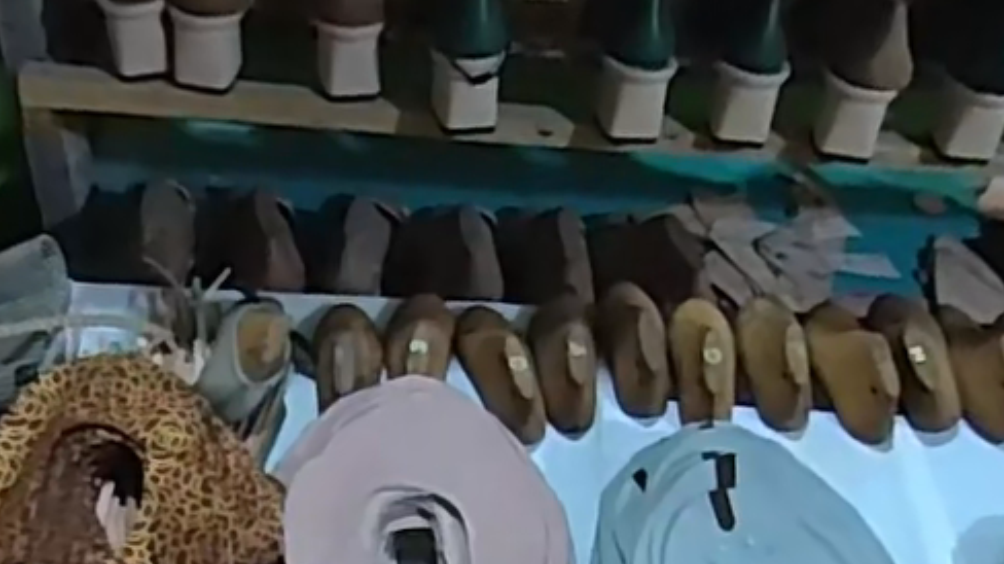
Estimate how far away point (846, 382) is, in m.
0.896
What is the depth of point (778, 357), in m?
0.902
